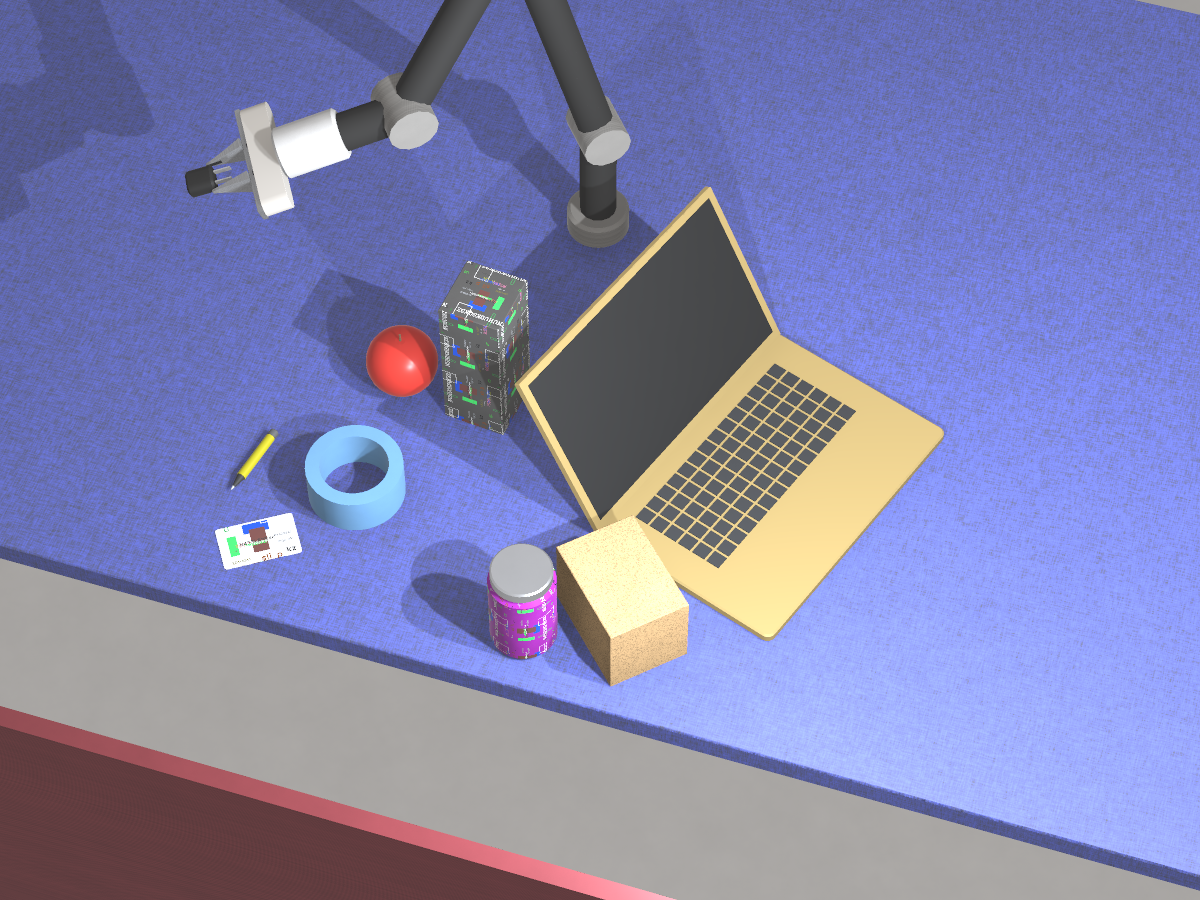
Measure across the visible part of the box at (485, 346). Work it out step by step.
Actual size ≈ 10.0 cm
Edge pixels: (441, 348), (528, 346)
Apparent size = √((528 - 441)² + (348 - 346)²) = 87 px
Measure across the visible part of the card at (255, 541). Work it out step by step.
Actual size ≈ 8.4 cm
Edge pixels: (220, 550), (296, 532)
Apparent size = √((296 - 220)² + (550 - 532)²) = 78 px
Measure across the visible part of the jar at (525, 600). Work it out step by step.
Actual size ≈ 7.0 cm
Edge pixels: (488, 601), (556, 600)
Apparent size = √((556 - 488)² + (601 - 600)²) = 68 px
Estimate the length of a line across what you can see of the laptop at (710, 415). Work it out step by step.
Actual size ≈ 38.6 cm
Edge pixels: (593, 302), (849, 549)
Apparent size = √((849 - 593)² + (549 - 302)²) = 356 px
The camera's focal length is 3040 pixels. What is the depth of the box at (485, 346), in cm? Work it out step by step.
Depth = focal length × actual size / apparent size = 3040 × 10.0 / 87 = 349.4 cm
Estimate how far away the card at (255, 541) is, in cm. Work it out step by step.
Depth = focal length × actual size / apparent size = 3040 × 8.4 / 78 = 327.4 cm
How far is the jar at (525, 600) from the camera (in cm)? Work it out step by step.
Depth = focal length × actual size / apparent size = 3040 × 7.0 / 68 = 312.9 cm
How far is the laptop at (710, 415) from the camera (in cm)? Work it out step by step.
Depth = focal length × actual size / apparent size = 3040 × 38.6 / 356 = 329.6 cm
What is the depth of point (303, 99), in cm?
368.5
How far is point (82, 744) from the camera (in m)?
2.892
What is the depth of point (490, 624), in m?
3.205
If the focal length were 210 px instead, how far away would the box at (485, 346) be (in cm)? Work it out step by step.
Depth = focal length × actual size / apparent size = 210 × 10.0 / 87 = 24.1 cm
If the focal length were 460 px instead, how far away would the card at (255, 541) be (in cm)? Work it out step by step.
Depth = focal length × actual size / apparent size = 460 × 8.4 / 78 = 49.5 cm
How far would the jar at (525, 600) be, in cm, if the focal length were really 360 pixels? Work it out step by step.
Depth = focal length × actual size / apparent size = 360 × 7.0 / 68 = 37.1 cm
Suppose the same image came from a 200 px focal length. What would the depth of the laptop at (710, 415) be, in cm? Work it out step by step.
Depth = focal length × actual size / apparent size = 200 × 38.6 / 356 = 21.7 cm
